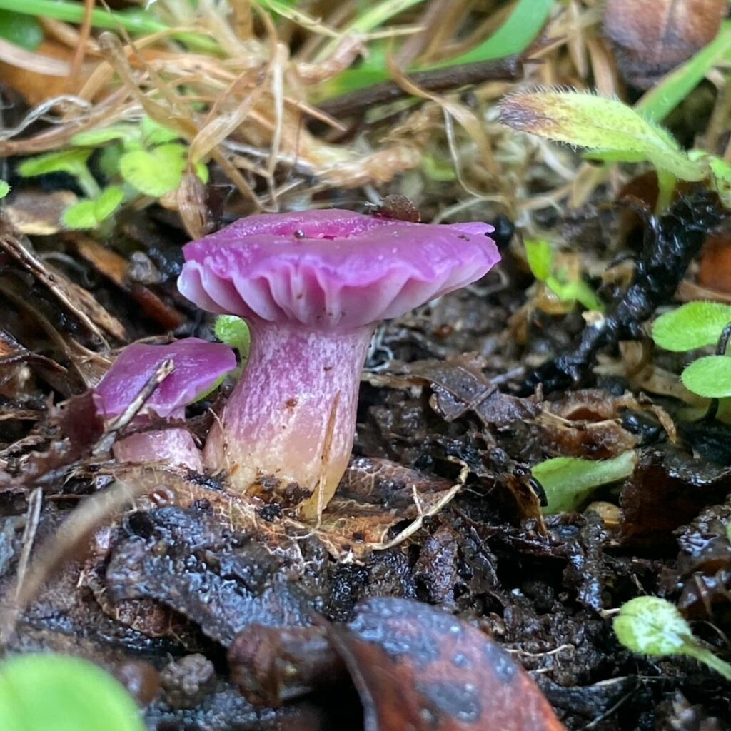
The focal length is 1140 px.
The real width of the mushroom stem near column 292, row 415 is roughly 1 cm.
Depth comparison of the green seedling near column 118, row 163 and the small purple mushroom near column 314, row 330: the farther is the green seedling.
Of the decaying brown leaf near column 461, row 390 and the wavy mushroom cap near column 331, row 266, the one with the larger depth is the decaying brown leaf.
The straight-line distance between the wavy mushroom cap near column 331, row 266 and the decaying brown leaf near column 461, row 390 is 3 cm.
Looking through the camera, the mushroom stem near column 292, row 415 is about 9 cm away.
